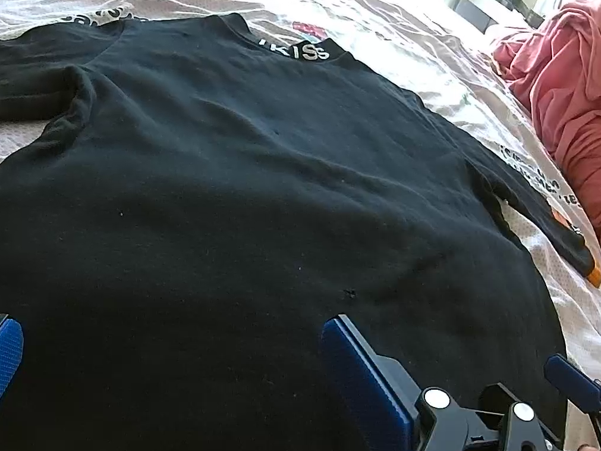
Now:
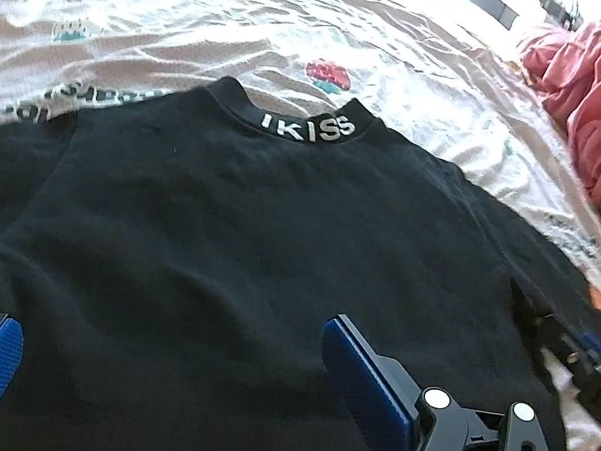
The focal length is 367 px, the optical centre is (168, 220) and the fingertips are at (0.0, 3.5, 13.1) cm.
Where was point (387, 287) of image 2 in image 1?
[361, 142]
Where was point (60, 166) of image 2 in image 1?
[115, 44]
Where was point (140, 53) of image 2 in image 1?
out of view
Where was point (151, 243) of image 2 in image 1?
[185, 87]
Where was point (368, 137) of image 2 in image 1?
[340, 62]
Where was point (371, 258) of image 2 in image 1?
[348, 126]
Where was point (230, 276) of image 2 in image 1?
[243, 111]
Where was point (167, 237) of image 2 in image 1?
[195, 86]
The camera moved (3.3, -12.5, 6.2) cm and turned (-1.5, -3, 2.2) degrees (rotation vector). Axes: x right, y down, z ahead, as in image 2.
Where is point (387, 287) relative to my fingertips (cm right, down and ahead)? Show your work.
Same point in image 1: (361, 142)
Lens distortion: too large to triangulate
Depth ~ 20.4 cm
Right of the camera ~ 14.1 cm
Down from the camera ~ 4.3 cm
Offset = (right, down, depth) - fingertips = (14.1, 4.3, 20.4) - (0.0, 3.5, 13.1) = (14.1, 0.8, 7.3) cm
Between the fingers? no
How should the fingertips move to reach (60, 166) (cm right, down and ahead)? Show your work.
Same point in image 1: (115, 44)
Lens distortion: too large to triangulate
Depth ~ 22.9 cm
Right of the camera ~ -7.0 cm
Down from the camera ~ -3.5 cm
Offset = (right, down, depth) - fingertips = (-7.0, -3.5, 22.9) - (0.0, 3.5, 13.1) = (-7.0, -7.0, 9.8) cm
Between the fingers? no
